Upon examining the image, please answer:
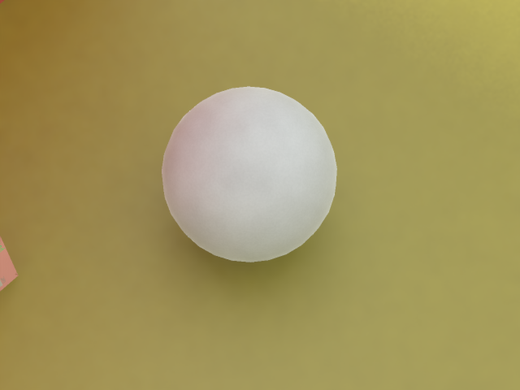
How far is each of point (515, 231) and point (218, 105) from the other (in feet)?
0.455

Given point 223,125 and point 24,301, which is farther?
point 24,301

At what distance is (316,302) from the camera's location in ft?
1.523

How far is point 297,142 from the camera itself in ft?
1.395

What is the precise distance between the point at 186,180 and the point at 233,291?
6.1cm

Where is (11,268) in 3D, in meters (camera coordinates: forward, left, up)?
(0.459, 0.098, -0.029)

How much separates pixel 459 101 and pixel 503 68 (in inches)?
1.06

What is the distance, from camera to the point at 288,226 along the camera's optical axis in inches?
16.84

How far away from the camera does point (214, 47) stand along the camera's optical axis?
1.704ft

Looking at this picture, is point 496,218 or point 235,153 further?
point 496,218

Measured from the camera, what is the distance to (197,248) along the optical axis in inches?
18.69

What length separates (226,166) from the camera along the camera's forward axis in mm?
419

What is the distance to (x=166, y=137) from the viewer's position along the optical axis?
49.8 centimetres

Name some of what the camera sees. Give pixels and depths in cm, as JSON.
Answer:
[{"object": "ball", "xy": [249, 174], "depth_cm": 41.8}]

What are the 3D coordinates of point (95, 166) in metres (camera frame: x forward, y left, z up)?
(0.491, 0.070, 0.012)

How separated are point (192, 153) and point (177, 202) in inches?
0.83

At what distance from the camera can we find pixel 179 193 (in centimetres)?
43.1

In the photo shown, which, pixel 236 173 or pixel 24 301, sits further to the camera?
pixel 24 301
